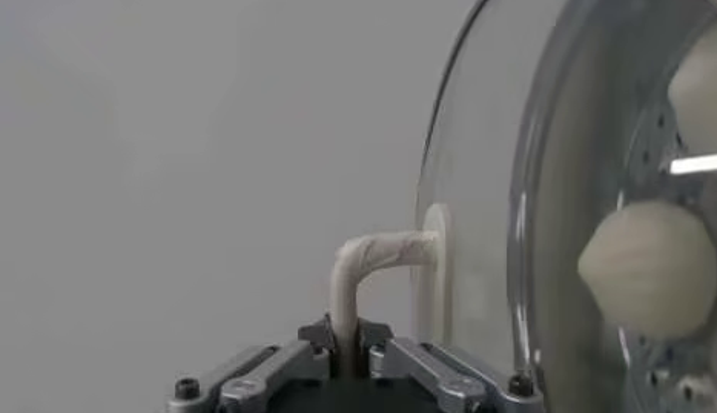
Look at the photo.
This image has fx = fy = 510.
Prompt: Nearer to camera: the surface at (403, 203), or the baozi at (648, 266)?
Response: The baozi at (648, 266)

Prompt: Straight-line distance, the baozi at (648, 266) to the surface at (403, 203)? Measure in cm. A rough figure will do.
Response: 27 cm

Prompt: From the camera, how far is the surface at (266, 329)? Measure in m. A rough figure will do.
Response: 0.50 m

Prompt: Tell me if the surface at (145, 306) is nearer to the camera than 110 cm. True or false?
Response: True

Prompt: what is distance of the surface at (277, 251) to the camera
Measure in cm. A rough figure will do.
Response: 51 cm

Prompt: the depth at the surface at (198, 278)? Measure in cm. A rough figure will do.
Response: 49 cm

